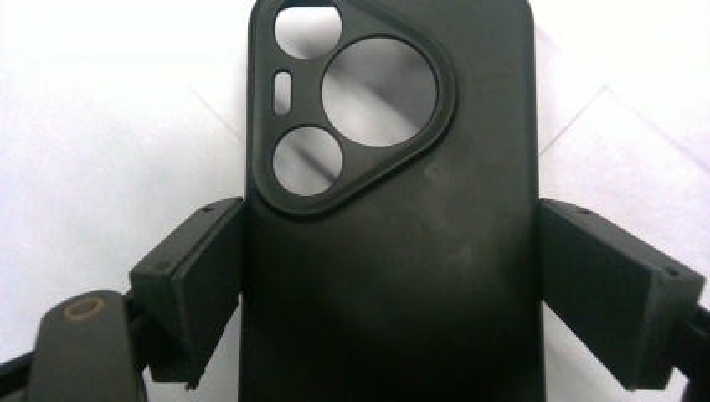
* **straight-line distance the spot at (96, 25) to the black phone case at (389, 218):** 12.8 cm
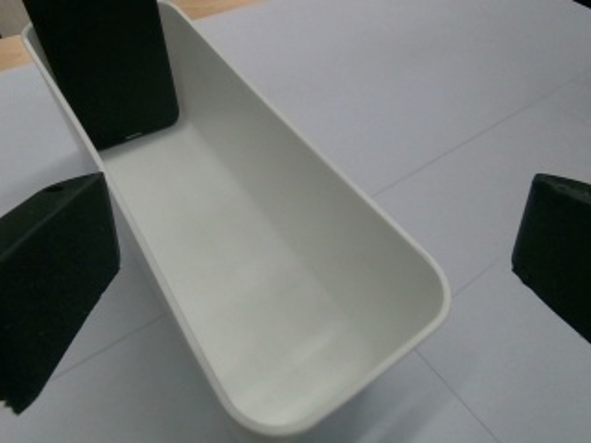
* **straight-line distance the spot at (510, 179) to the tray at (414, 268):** 21.5 cm
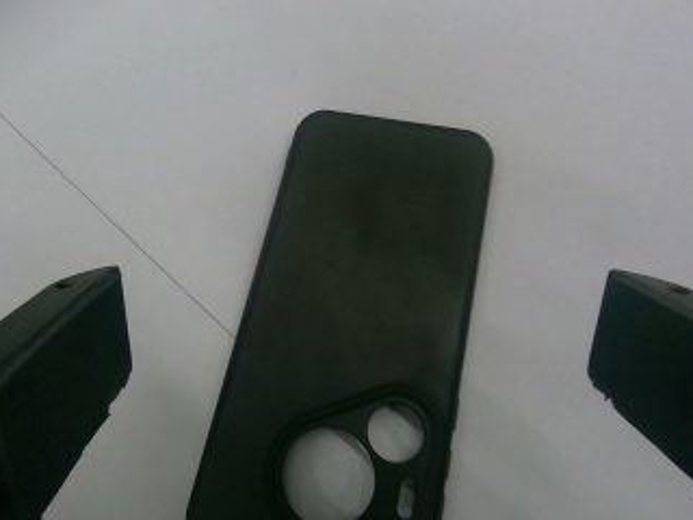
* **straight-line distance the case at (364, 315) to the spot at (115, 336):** 9.4 cm
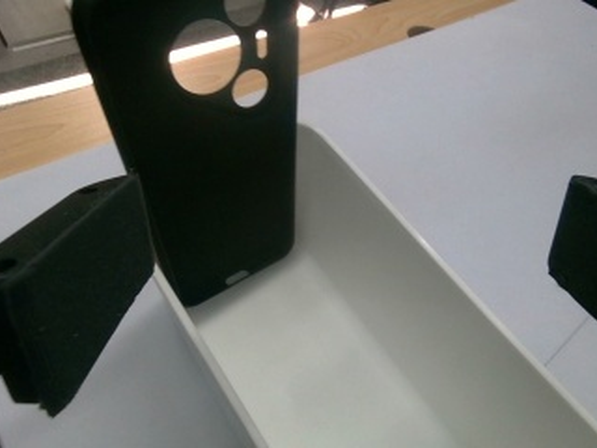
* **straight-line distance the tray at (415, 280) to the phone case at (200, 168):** 10.5 cm
